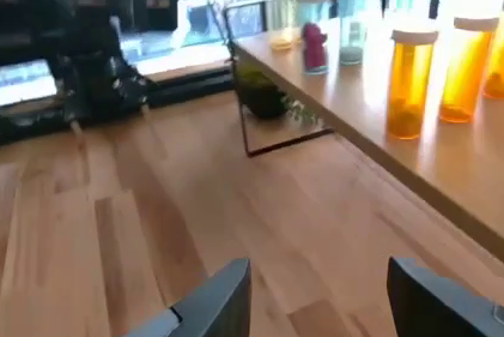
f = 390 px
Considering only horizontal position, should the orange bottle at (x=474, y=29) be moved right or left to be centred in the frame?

left

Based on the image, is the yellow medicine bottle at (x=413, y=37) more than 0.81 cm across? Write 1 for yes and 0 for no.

1

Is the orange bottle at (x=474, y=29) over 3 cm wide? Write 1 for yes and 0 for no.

0

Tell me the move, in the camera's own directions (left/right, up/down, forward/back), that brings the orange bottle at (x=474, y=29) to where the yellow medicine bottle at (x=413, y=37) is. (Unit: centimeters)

left by 3.7, down by 1.0 and back by 1.3

